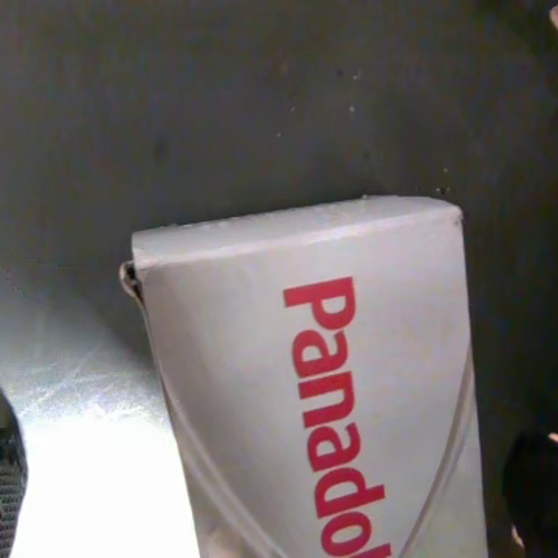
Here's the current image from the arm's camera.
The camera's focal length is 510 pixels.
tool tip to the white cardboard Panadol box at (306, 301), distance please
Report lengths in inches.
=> 1.5 in
